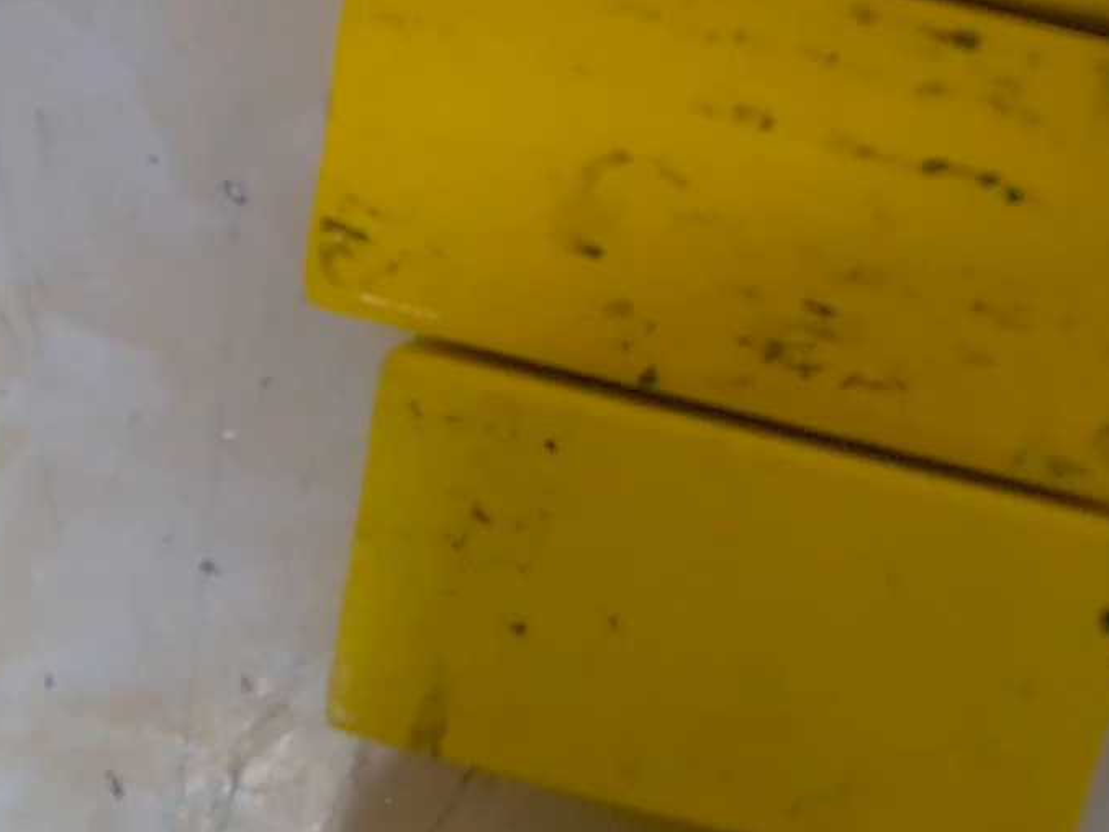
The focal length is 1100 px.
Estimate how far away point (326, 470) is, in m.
0.102
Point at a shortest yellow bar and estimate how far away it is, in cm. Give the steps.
Location: (729, 626)
Opposite edges: (683, 822), (779, 435)
Span in pixels = sqrt((779 - 683)**2 + (822 - 435)**2) = 399 px
True span ~ 3.0 cm
Depth = focal length * true span / span in pixels = 1100 * 3.0 / 399 = 8.3 cm
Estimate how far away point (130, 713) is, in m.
0.108
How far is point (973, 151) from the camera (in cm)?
7.9
